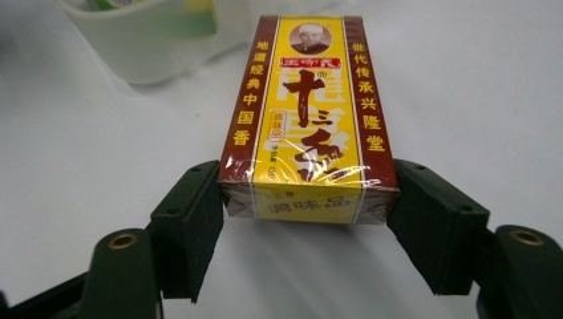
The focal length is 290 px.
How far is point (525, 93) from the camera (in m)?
0.163
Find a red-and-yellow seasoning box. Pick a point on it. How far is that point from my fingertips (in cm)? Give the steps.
Where the fingertips would meet: pixel (303, 181), depth ≈ 11.2 cm
Red-and-yellow seasoning box: pixel (307, 169), depth ≈ 8.4 cm
Ahead = object depth - fingertip depth = 8.4 - 11.2 = -2.8 cm
Right of the fingertips ≈ -0.1 cm
Down from the fingertips ≈ -0.6 cm
Distance = √(ahead² + right² + down²) = √((-2.8)² + (-0.1)² + (-0.6)²) = 2.9 cm
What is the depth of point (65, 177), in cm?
13.9
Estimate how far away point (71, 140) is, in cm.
15.1
